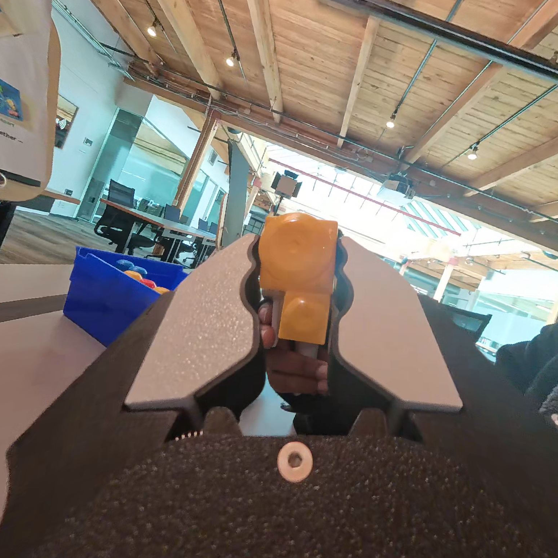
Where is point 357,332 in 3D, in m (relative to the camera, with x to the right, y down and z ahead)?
(0.022, 0.014, 0.079)

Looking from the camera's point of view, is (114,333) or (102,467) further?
(114,333)

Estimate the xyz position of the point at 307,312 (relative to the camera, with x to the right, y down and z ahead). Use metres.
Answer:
(0.013, 0.014, 0.126)

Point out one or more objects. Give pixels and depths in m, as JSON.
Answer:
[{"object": "blue bin", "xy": [114, 293], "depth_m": 0.408}, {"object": "small orange one-stud block", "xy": [296, 261], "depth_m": 0.115}, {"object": "grey table", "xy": [9, 383], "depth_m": 0.293}, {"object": "longer block", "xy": [304, 321], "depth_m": 0.128}]

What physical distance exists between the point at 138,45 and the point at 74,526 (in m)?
6.56

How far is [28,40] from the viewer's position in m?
0.32

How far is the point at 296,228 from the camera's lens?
113mm

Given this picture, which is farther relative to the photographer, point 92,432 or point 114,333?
point 114,333

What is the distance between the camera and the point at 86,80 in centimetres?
492.8

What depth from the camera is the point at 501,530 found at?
0.04 meters

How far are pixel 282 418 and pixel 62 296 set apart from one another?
0.42m

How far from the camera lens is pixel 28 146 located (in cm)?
32.9

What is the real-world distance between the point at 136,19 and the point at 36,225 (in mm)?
3465

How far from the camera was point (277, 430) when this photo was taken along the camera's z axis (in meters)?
0.37

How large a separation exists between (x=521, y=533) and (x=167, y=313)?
0.09m

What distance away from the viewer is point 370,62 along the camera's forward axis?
317.6 centimetres

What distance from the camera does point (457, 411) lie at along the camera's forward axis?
0.198 feet

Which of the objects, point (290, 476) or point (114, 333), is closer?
point (290, 476)
